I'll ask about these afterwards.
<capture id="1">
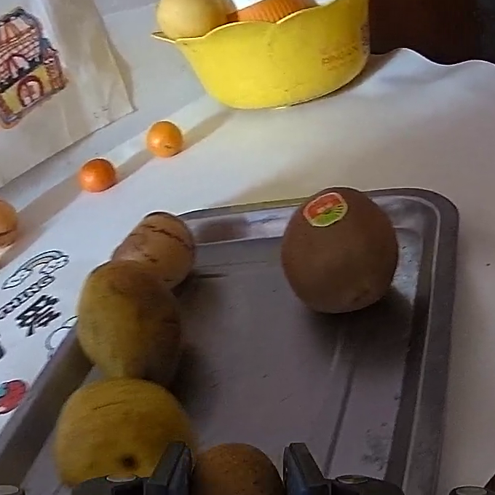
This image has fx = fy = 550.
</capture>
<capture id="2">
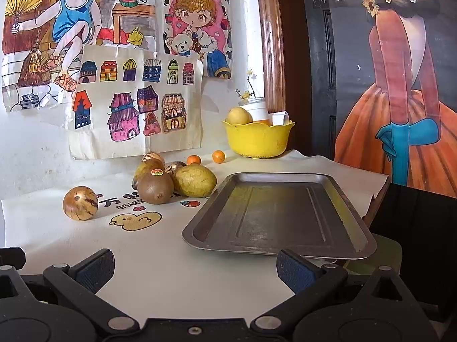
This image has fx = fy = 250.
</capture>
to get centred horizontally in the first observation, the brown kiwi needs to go left.
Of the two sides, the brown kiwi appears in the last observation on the left.
